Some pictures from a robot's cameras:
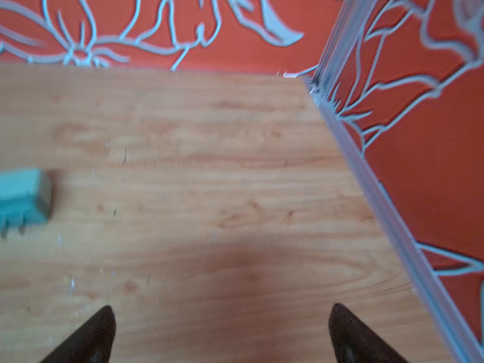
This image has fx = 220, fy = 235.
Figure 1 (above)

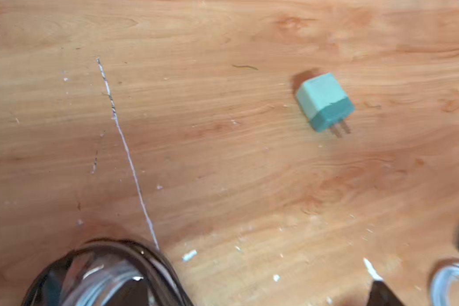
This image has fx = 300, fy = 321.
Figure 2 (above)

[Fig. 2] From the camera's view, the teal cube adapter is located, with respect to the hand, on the right.
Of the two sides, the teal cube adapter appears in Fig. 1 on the left.
